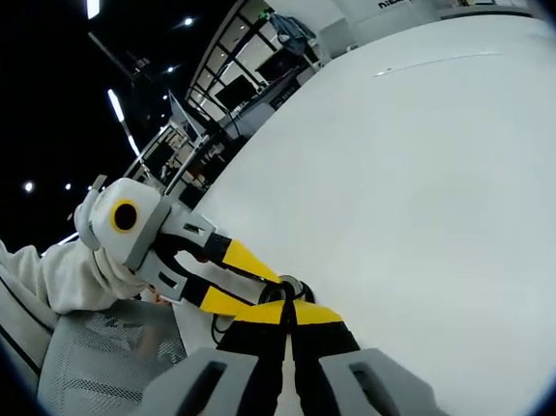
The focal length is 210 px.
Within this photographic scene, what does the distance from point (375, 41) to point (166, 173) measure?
356.4 centimetres

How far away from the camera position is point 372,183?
0.560ft

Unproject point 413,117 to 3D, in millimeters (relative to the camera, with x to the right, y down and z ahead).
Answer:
(155, -104, 181)

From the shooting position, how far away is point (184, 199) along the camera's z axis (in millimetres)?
3362

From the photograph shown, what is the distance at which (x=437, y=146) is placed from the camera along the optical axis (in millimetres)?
136

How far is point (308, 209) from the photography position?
213mm

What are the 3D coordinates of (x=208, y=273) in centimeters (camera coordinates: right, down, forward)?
(-10.2, 9.6, 27.7)

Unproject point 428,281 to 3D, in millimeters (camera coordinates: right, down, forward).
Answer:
(86, 43, 88)

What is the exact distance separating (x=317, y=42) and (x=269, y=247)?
240.8 cm

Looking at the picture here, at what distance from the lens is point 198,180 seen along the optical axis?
3482 mm

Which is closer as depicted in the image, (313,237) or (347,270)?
(347,270)

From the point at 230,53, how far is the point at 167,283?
4.270 m

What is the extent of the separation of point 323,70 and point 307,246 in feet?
2.999

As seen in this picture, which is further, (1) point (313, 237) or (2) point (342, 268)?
(1) point (313, 237)

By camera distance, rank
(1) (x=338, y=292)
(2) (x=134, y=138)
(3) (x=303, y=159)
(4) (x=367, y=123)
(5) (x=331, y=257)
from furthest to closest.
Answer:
1. (2) (x=134, y=138)
2. (3) (x=303, y=159)
3. (4) (x=367, y=123)
4. (5) (x=331, y=257)
5. (1) (x=338, y=292)

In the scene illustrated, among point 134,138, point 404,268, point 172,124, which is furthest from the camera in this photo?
point 172,124

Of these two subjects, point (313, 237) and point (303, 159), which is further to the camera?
point (303, 159)

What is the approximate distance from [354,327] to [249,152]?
1.719 ft

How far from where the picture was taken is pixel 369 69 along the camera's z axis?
38.6 centimetres

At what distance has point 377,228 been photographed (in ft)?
0.458

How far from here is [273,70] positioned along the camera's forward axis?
95.06 inches

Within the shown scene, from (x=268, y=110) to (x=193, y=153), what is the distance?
4.970ft

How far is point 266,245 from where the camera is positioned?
22.4 centimetres
